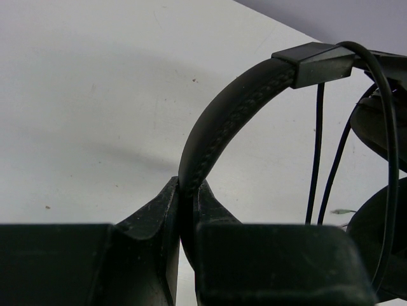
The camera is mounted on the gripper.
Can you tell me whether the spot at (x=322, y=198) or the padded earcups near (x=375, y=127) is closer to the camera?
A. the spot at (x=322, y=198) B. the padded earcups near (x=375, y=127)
B
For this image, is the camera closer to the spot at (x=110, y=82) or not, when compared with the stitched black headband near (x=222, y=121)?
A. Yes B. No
B
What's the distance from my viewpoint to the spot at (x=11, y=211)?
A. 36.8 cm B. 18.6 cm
A
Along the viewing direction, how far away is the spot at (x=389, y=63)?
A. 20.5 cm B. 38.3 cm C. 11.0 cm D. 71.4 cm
C
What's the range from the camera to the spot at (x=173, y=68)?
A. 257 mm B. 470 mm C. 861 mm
B
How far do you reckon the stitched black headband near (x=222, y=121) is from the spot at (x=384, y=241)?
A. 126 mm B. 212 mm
A
